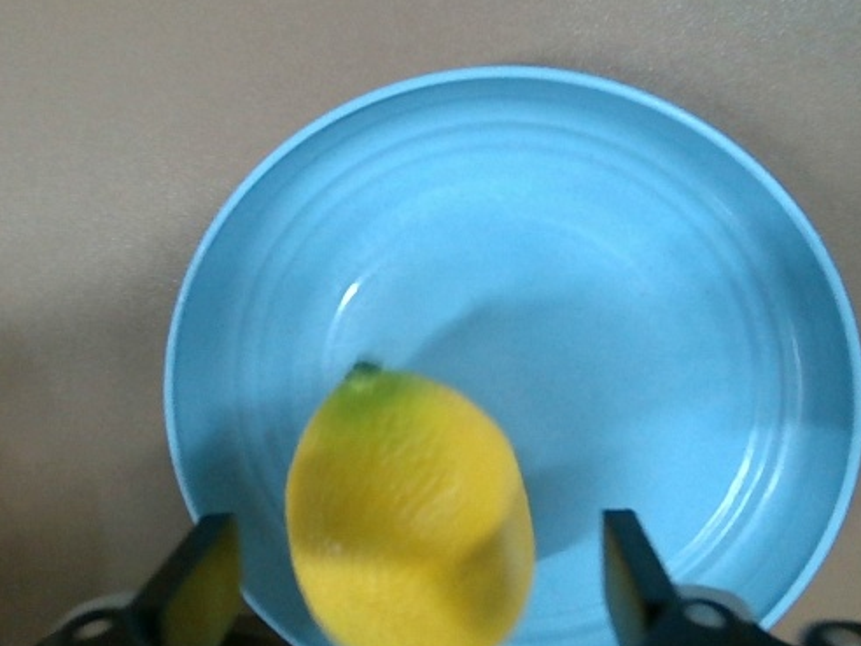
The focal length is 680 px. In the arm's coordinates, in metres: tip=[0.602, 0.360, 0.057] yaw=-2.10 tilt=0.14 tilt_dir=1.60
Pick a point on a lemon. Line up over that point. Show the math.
Lemon: at (410, 522)
Where the gripper would land: (421, 525)
Error right in the picture ≈ -0.003 m
Error up in the picture ≈ 0.002 m
Picture right, in the arm's axes = (cos(yaw), sin(yaw)) = (cos(-2.10), sin(-2.10)) = (-0.505, -0.863)
Picture up, in the arm's axes = (-sin(yaw), cos(yaw)) = (0.863, -0.505)
Move = error right * picture right + error up * picture up = -0.003 * (-0.505, -0.863) + 0.002 * (0.863, -0.505) = (0.003, 0.002) m
Goal = tip + move = (0.602, 0.360) + (0.003, 0.002) = (0.605, 0.362) m
Length of the move = sqrt(0.003^2 + 0.002^2) = 0.004 m
Lined up to begin with (within 0.02 m)? 0.004 < 0.02, so yes
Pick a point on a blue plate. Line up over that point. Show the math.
Blue plate: at (541, 240)
Where the gripper would land: (421, 525)
Error right in the picture ≈ 0.029 m
Error up in the picture ≈ 0.062 m
Picture right, in the arm's axes = (cos(yaw), sin(yaw)) = (cos(-2.10), sin(-2.10)) = (-0.505, -0.863)
Picture up, in the arm's axes = (-sin(yaw), cos(yaw)) = (0.863, -0.505)
Move = error right * picture right + error up * picture up = 0.029 * (-0.505, -0.863) + 0.062 * (0.863, -0.505) = (0.039, -0.056) m
Goal = tip + move = (0.602, 0.360) + (0.039, -0.056) = (0.641, 0.304) m
Length of the move = sqrt(0.039^2 + (-0.056)^2) = 0.068 m
Lined up to begin with (within 0.02 m)? 0.068 >= 0.02, so no
